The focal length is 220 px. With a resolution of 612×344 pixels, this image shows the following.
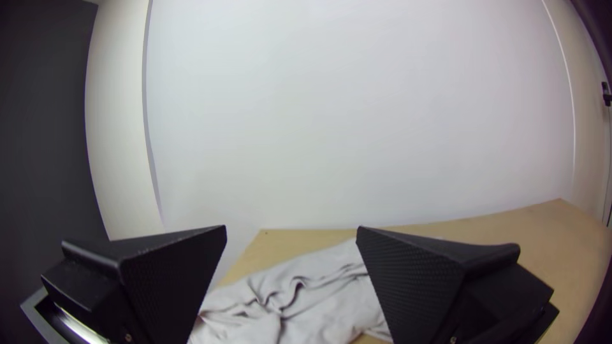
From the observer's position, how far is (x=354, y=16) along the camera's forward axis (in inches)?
17.43

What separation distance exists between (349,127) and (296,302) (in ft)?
1.329

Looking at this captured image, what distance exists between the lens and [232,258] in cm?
64.9

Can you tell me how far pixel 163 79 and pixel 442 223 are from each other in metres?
0.937

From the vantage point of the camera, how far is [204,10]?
1.634ft

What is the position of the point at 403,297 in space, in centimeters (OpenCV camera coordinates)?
(4.0, 4.4, 6.2)

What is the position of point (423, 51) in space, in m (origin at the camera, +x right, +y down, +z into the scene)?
(0.344, -0.322, 0.434)

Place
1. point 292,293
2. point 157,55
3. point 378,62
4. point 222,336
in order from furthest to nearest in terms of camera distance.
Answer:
point 157,55, point 378,62, point 292,293, point 222,336

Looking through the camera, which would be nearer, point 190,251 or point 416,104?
point 190,251

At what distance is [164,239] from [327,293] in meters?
0.290

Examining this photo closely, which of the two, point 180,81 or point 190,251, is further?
point 180,81

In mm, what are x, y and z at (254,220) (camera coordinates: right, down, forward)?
(-107, 128, 607)

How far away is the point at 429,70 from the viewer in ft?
1.456

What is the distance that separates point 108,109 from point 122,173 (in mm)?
280

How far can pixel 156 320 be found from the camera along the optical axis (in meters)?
0.045

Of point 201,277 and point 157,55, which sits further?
point 157,55

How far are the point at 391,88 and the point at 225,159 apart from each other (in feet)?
1.541

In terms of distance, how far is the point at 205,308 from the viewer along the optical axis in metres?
0.265

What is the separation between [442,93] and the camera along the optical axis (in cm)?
45.3

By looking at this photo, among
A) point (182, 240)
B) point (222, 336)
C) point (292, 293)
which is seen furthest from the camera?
point (292, 293)

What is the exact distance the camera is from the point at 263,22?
481 mm

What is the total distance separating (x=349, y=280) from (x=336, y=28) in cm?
55.4

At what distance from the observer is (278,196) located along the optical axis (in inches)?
22.90
